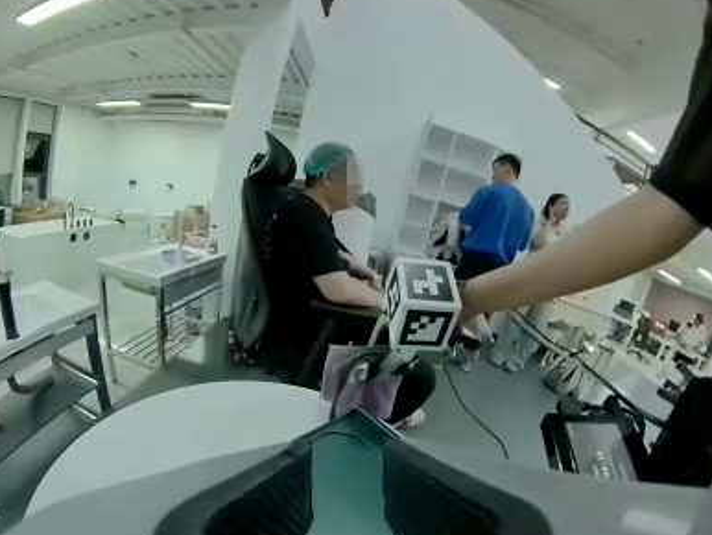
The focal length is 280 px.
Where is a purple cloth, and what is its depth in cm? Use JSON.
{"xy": [373, 395], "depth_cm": 42.3}
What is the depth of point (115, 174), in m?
4.661
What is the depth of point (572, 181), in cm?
234.1
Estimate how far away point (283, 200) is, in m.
0.960
